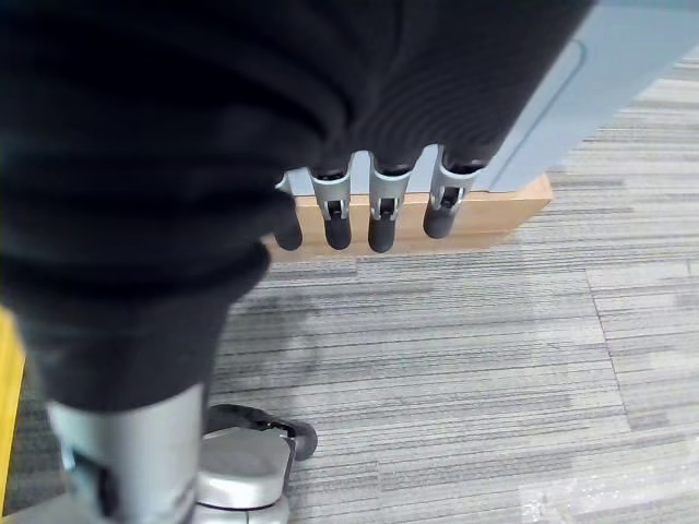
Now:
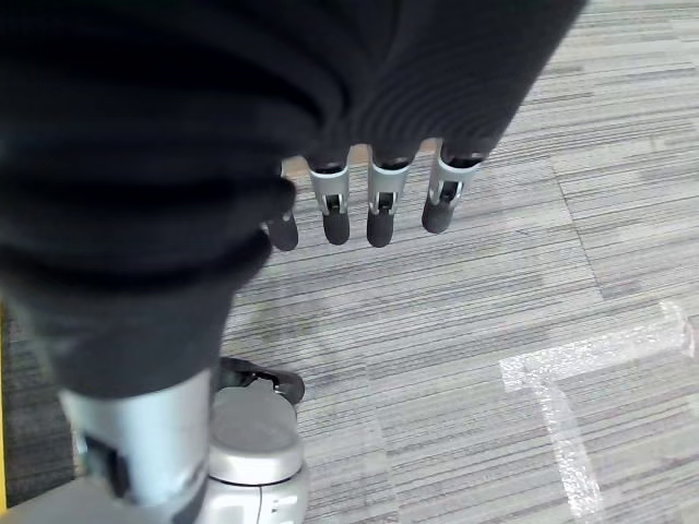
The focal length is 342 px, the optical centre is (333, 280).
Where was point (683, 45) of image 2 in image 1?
out of view
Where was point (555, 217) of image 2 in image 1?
[587, 334]
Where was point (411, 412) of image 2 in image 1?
out of view
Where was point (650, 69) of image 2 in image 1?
[690, 190]
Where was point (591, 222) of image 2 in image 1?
[623, 343]
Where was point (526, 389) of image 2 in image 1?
[544, 521]
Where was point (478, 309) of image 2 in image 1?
[502, 425]
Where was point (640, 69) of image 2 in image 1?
[681, 189]
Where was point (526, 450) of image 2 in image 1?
out of view
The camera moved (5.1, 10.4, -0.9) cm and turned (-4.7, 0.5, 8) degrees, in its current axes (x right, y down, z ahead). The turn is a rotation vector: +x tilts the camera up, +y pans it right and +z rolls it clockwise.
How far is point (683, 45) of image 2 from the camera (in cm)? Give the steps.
Match in image 1: out of view, so can't triangulate
Depth by eye ~ 82.2 cm
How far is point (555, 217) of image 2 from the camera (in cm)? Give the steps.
Match in image 1: (587, 334)
Lens distortion: small
Without the rotation = (587, 334) rotated by (4.7, -0.5, -8) degrees = (584, 270)
Shift in y = 270 - 217 = 53 px
Pixels from centre = 270 - 280 = -10 px
Depth = (focal length * move down - pixels from centre * move ahead) / shift = (342 * 10.4 - (-10) * (-0.9)) / 53 = (3556.8 - 9) / 53 = 3547.8 / 53 = 66.9 cm
